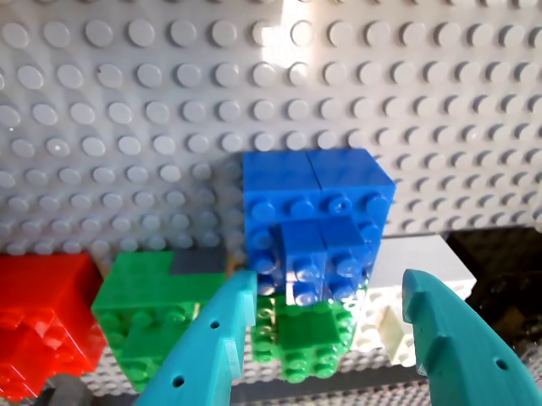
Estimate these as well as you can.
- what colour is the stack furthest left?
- The stack furthest left is red.
- Please tell me the depth of the blue brick at (318,212) as seen from the camera.
- About 6.1 cm.
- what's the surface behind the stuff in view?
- It's a studded grey building-brick baseplate.
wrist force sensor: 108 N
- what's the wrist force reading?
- The wrist force sensor reads 108 N.
- In terms of distance to the camera, which is greater: the white brick at (428,260) or the grey baseplate at (128,101)?
- The white brick.
- the depth at the green brick at (309,339)?
- About 7.3 cm.
- Is the spot at pixel (390,266) at a shallower depth than the spot at pixel (292,180)? Reply YES or NO.
- NO.
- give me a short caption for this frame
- Gripper fingers closing in on a row of colourful toy bricks.
